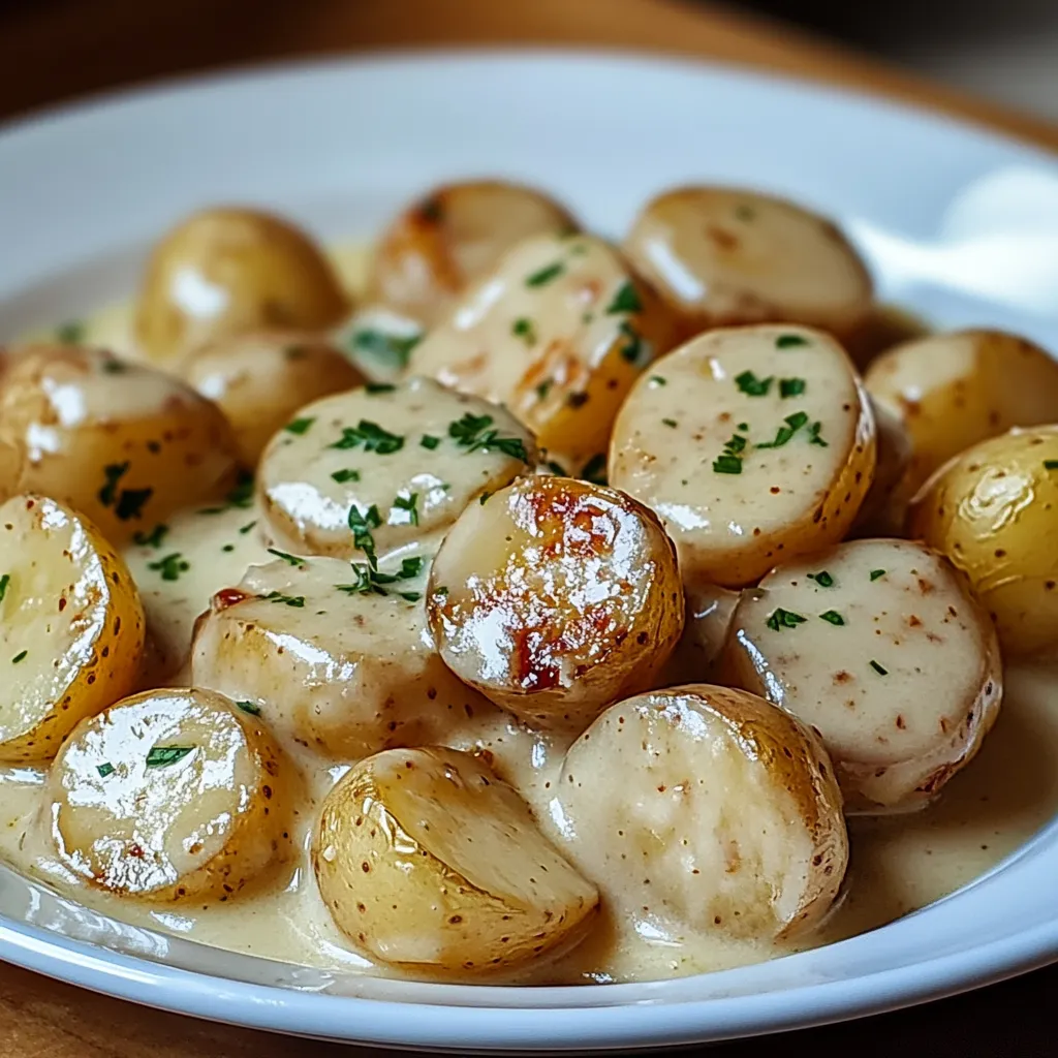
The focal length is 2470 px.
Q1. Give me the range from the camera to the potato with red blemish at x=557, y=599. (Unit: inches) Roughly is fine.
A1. Roughly 14in.

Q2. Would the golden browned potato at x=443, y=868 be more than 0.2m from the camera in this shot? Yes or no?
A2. Yes.

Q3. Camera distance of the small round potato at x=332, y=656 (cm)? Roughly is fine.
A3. 35cm or so.

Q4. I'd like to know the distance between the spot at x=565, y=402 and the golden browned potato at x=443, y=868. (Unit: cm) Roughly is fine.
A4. 10cm or so.

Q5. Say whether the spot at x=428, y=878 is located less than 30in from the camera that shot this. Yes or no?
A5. Yes.

